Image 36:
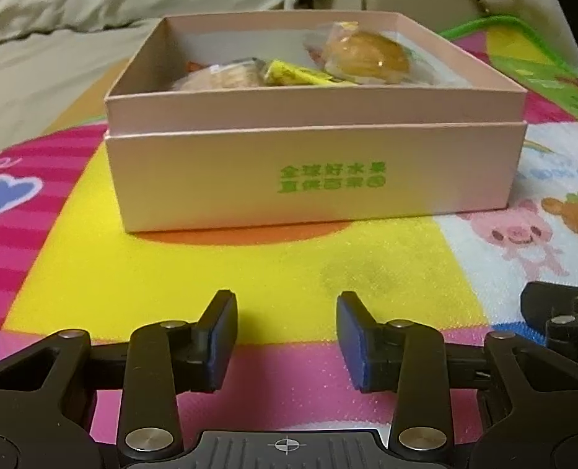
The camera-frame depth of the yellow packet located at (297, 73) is thirty-one centimetres.
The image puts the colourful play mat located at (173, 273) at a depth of twenty centimetres.
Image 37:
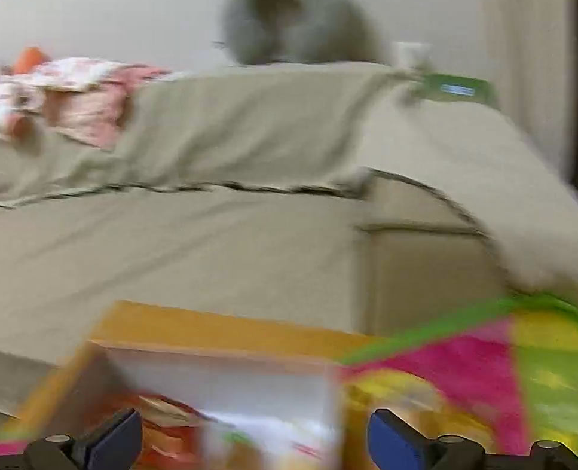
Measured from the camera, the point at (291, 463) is twenty-seven centimetres away.
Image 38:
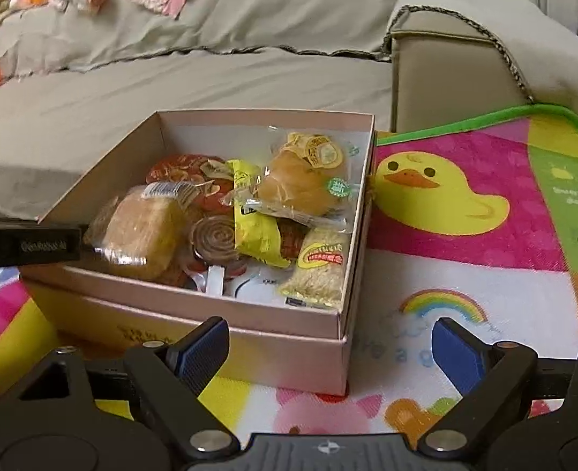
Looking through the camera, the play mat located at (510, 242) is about twenty-eight centimetres away.
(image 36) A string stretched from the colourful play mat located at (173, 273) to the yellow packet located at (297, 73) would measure eighteen centimetres.
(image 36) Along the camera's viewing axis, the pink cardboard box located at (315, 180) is twenty-one centimetres out.
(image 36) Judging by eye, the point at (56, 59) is seventy-four centimetres from the camera.
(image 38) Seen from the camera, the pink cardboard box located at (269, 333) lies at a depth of seventeen centimetres.
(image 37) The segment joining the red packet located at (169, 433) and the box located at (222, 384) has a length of five centimetres.
